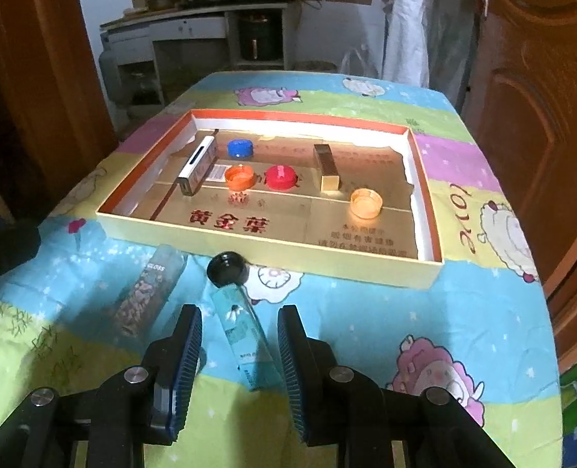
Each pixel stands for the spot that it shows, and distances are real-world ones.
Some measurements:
Question: Can you measure the spot at pixel column 322, row 82 to the spot at pixel column 397, row 308?
Answer: 507 mm

Question: What's the camera's distance to the spot at pixel column 167, row 115?
Answer: 477 mm

Question: How do the spot at pixel column 397, row 308 and the spot at pixel column 322, row 82 compare, which is closer to the camera?
Answer: The spot at pixel column 397, row 308

Question: How far away does the spot at pixel column 239, row 42 sit from the point where this was shot?
Answer: 1615 mm

Question: Estimate depth: the spot at pixel column 503, row 241.
Answer: 279 mm

